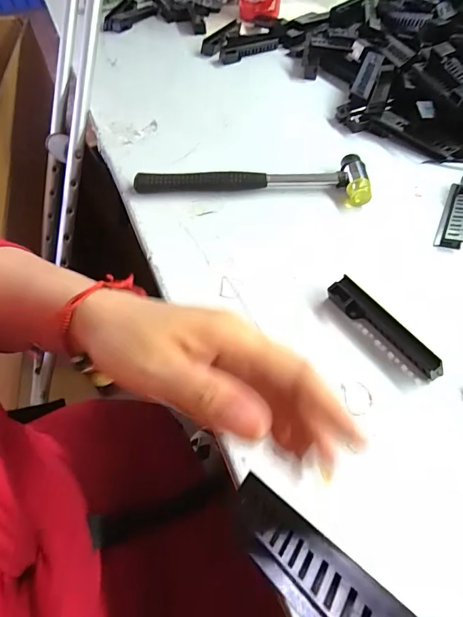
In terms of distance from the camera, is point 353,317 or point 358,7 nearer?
point 353,317

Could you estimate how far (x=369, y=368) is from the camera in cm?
31.0

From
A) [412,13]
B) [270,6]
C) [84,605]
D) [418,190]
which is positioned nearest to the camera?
[84,605]

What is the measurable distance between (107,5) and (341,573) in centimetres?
83.2

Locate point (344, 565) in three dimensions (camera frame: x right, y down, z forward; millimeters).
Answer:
(37, 83, 142)

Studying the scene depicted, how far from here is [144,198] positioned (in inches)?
15.72

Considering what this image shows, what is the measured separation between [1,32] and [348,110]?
82.0cm

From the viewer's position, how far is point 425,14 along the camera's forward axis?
499 mm

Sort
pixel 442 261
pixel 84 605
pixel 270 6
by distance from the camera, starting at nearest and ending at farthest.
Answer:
1. pixel 84 605
2. pixel 442 261
3. pixel 270 6

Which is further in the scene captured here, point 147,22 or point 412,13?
point 147,22

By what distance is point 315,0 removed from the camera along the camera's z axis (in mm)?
650

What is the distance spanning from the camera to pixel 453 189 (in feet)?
1.292

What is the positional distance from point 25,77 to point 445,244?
887mm

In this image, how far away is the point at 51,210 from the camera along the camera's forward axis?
61.7 cm

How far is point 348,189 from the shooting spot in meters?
0.388

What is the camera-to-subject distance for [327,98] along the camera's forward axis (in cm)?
53.9

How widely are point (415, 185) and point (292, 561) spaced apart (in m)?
0.375

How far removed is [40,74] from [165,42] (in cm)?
37.2

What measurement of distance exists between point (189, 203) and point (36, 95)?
2.175ft

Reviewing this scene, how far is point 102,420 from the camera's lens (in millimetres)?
487

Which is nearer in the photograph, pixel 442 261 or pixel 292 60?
pixel 442 261

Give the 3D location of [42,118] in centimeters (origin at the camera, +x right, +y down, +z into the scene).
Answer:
(-41.1, -41.7, 82.3)

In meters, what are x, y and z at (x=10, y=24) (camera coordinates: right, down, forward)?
(-0.473, -0.609, 0.787)
